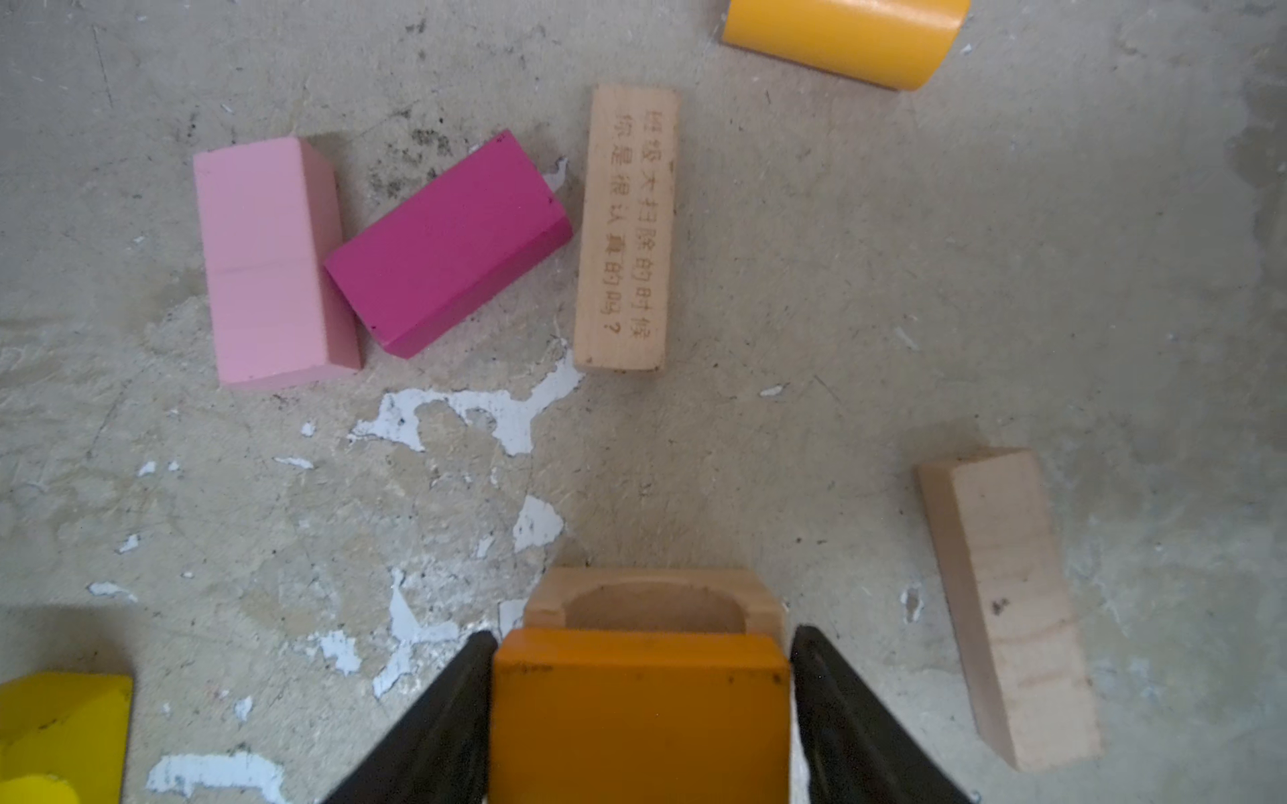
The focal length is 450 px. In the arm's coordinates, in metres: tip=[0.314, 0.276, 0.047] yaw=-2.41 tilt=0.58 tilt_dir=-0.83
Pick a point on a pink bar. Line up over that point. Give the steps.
Pink bar: pixel (471, 232)
Going straight down, the gripper lands at: (638, 658)
Offset right in the picture ~ -0.045 m
Offset up in the picture ~ 0.095 m
Picture right, in the arm's axes = (cos(yaw), sin(yaw)) = (cos(-2.41), sin(-2.41)) = (-0.744, -0.668)
Picture up, in the arm's axes = (-sin(yaw), cos(yaw)) = (0.668, -0.744)
Move = offset right * picture right + offset up * picture up = -0.045 * (-0.744, -0.668) + 0.095 * (0.668, -0.744) = (0.097, -0.041) m
Goal = tip + move = (0.314, 0.276) + (0.097, -0.041) = (0.411, 0.235) m
Length of the move = sqrt(0.097**2 + (-0.041)**2) = 0.105 m
Lined up to begin with (within 0.02 m)? 0.105 >= 0.02, so no
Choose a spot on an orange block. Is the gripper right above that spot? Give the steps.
Orange block: pixel (627, 715)
Going straight down, the gripper lands at: (638, 658)
Offset right in the picture ~ -0.003 m
Offset up in the picture ~ -0.006 m
Picture right, in the arm's axes = (cos(yaw), sin(yaw)) = (cos(-2.41), sin(-2.41)) = (-0.744, -0.668)
Picture up, in the arm's axes = (-sin(yaw), cos(yaw)) = (0.668, -0.744)
Move = offset right * picture right + offset up * picture up = -0.003 * (-0.744, -0.668) + (-0.006) * (0.668, -0.744) = (-0.002, 0.006) m
Goal = tip + move = (0.314, 0.276) + (-0.002, 0.006) = (0.312, 0.282) m
Length of the move = sqrt((-0.002)**2 + 0.006**2) = 0.006 m
Lined up (within 0.02 m)? 0.006 < 0.02, so yes
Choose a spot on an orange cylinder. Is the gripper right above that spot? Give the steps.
Orange cylinder: pixel (882, 43)
Going straight down, the gripper lands at: (638, 658)
Offset right in the picture ~ 0.067 m
Offset up in the picture ~ 0.145 m
Picture right, in the arm's axes = (cos(yaw), sin(yaw)) = (cos(-2.41), sin(-2.41)) = (-0.744, -0.668)
Picture up, in the arm's axes = (-sin(yaw), cos(yaw)) = (0.668, -0.744)
Move = offset right * picture right + offset up * picture up = 0.067 * (-0.744, -0.668) + 0.145 * (0.668, -0.744) = (0.047, -0.153) m
Goal = tip + move = (0.314, 0.276) + (0.047, -0.153) = (0.361, 0.123) m
Length of the move = sqrt(0.047**2 + (-0.153)**2) = 0.160 m
Lined up (within 0.02 m)? 0.160 >= 0.02, so no
